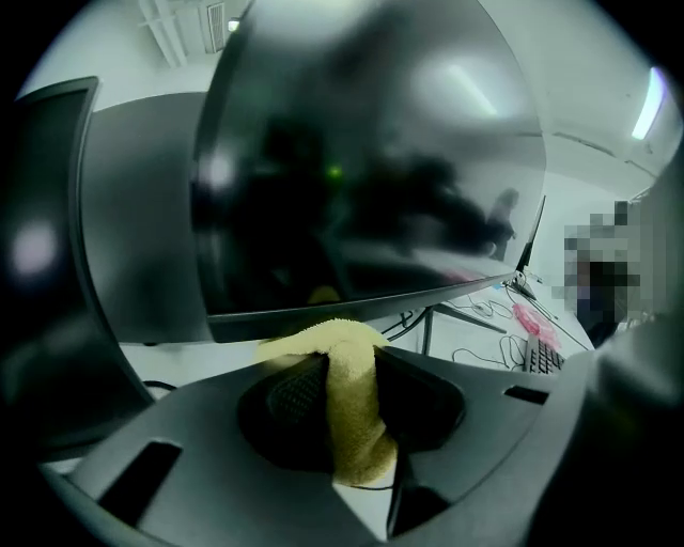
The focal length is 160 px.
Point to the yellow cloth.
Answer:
(353,407)

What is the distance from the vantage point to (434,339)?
0.222 meters
